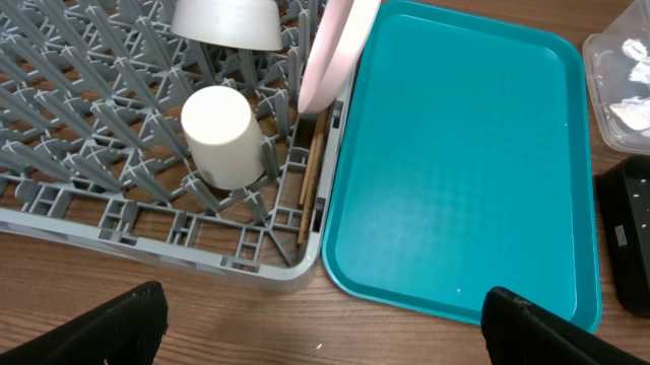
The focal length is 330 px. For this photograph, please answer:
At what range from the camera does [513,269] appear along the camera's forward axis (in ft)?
1.198

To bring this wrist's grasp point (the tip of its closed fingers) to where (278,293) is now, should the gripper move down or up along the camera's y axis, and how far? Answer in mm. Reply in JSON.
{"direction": "down", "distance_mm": 79}

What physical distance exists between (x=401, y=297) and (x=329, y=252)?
0.087 meters

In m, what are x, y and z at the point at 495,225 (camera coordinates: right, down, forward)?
(0.196, 0.049, 0.381)

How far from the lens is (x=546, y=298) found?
357 millimetres

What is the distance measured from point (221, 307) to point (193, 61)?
29.3 centimetres

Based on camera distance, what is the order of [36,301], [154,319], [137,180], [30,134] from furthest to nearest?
[30,134] → [36,301] → [137,180] → [154,319]

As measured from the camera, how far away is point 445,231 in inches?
14.71

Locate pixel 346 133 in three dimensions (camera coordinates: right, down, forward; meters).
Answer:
(0.024, -0.060, 0.392)

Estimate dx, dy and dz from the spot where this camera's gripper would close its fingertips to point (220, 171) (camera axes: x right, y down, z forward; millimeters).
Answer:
(-95, -44, 205)

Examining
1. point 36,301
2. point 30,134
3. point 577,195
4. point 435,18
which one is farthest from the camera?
point 435,18

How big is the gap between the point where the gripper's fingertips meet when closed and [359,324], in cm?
26.7

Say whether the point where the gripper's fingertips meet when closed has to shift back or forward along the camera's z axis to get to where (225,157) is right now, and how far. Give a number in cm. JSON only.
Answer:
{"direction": "forward", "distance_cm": 18.5}

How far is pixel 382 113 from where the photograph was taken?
1.372 ft

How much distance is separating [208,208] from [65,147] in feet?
0.568

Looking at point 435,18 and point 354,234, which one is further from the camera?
point 435,18

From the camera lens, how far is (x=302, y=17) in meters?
0.340

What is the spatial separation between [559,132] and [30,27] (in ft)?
2.196

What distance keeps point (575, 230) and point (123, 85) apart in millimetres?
565

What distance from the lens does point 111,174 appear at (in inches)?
12.82

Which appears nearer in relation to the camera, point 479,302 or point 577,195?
point 479,302

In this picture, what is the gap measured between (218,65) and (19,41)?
186 mm

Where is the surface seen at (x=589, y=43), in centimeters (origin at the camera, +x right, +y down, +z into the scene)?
(38.5, -20.6, 47.8)

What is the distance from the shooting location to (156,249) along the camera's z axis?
0.245 m

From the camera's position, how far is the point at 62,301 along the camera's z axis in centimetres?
32.0

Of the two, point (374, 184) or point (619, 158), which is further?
point (619, 158)

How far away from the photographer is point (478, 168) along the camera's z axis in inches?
15.89
